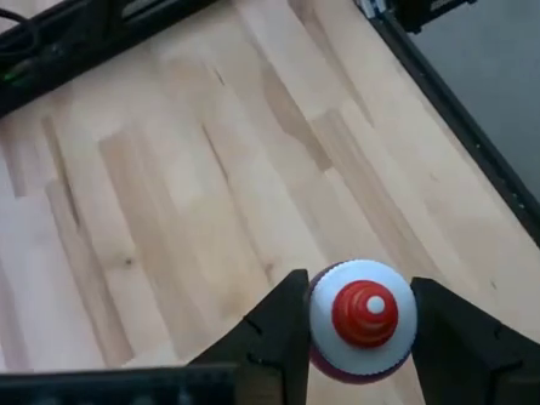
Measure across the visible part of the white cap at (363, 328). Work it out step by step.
True size ≈ 2.9 cm
Endpoints: (363, 260), (363, 375)
Size in pixels = 375 − 260 = 115 px
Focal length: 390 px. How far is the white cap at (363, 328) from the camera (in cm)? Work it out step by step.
Distance = focal length × true size ÷ size in pixels = 390 × 2.9 ÷ 115 = 9.8 cm
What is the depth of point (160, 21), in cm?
38.1
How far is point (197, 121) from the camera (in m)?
0.35
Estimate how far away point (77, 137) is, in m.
0.36
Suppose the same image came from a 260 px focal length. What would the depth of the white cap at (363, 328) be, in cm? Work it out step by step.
Distance = focal length × true size ÷ size in pixels = 260 × 2.9 ÷ 115 = 6.6 cm
